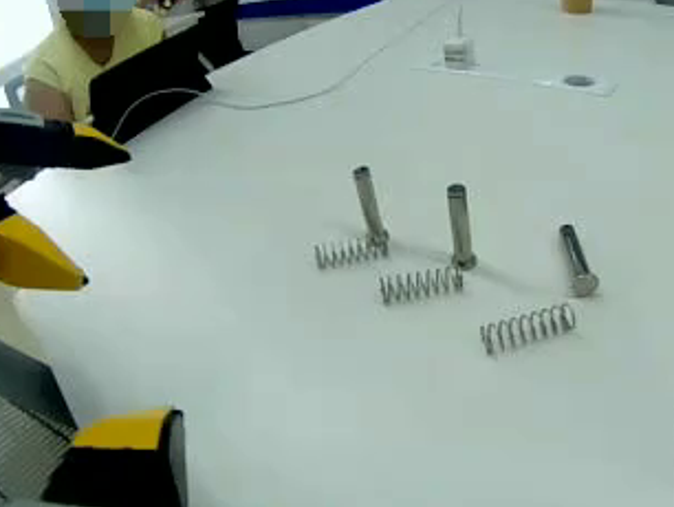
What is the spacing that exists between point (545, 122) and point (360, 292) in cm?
27.0

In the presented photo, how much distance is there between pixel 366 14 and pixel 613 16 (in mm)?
575

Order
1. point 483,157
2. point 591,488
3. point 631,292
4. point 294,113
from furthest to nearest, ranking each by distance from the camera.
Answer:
point 294,113 → point 483,157 → point 631,292 → point 591,488

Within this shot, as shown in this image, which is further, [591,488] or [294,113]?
[294,113]

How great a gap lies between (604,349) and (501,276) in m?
0.08

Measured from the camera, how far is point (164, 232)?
1.388 ft

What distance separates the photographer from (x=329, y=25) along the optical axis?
3.210 ft

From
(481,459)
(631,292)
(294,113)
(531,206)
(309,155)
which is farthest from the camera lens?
(294,113)

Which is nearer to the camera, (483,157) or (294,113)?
(483,157)

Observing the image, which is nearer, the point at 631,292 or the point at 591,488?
the point at 591,488

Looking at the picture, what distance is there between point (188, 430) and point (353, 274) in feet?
0.49

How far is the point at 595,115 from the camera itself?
0.40m

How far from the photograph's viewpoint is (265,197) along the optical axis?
0.42 meters

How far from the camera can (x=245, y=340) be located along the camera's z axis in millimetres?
291

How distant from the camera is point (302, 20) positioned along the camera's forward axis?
3323 millimetres

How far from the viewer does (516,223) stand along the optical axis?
312 millimetres

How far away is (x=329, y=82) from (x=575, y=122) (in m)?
0.37

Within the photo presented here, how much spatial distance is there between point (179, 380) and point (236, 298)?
74 mm

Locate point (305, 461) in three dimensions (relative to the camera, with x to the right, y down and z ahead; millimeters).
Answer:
(-20, 104, 217)

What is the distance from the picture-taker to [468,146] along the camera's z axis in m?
0.41

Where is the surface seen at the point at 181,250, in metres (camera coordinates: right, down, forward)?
(-0.137, 0.000, 0.391)

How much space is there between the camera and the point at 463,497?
0.18 m

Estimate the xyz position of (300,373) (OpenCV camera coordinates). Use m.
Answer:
(-0.022, 0.069, 0.261)
